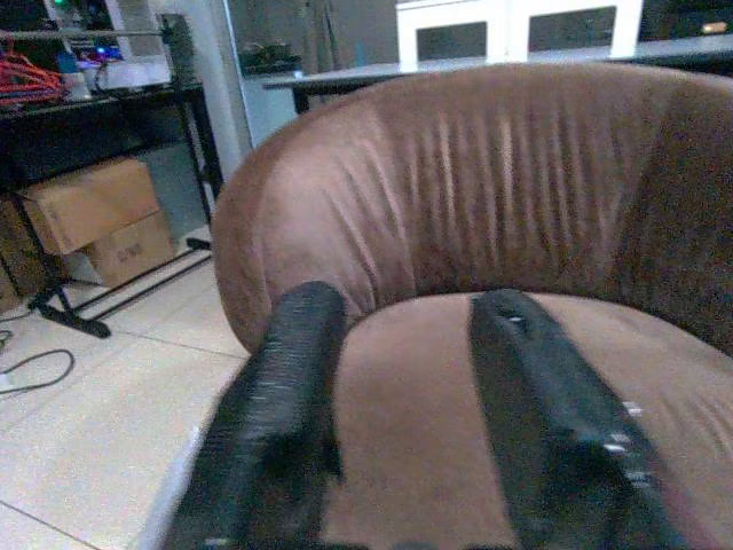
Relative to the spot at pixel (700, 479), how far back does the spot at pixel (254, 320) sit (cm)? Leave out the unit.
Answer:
21.3
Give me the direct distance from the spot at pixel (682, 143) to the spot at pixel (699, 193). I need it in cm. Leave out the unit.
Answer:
8.0
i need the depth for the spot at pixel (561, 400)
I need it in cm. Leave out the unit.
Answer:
6.6
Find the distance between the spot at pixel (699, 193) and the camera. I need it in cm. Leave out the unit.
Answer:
62.7
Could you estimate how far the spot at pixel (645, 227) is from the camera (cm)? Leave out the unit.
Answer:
68.9
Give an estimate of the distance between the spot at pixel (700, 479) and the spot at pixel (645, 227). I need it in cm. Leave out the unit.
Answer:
37.3
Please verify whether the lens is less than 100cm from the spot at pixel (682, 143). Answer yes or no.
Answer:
Yes
